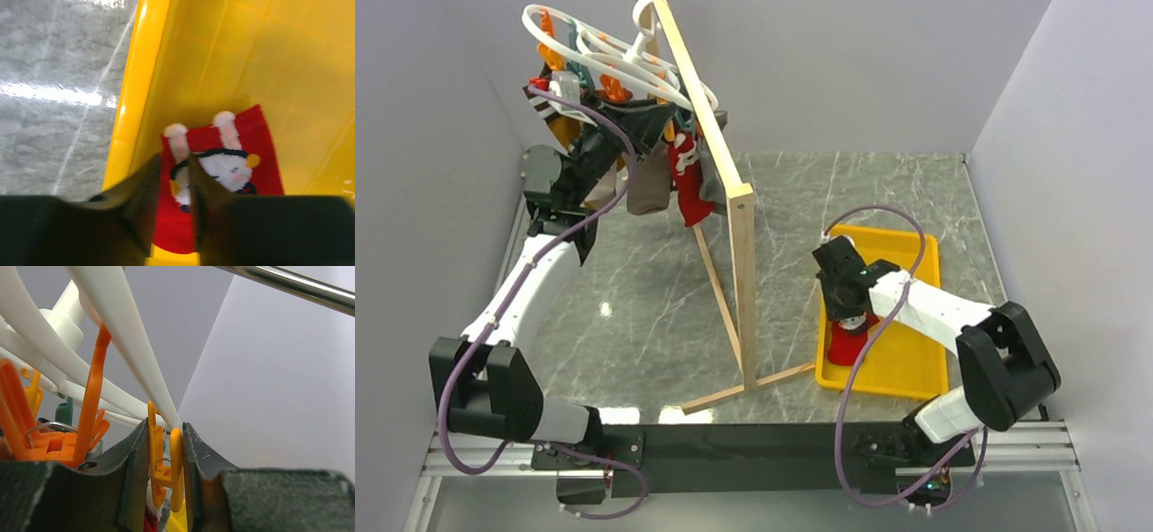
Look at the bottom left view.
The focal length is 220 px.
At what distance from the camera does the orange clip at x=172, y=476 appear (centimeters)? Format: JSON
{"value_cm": 13.7}

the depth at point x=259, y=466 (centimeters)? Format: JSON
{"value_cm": 82.4}

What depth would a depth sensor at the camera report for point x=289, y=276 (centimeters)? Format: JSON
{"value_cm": 12.2}

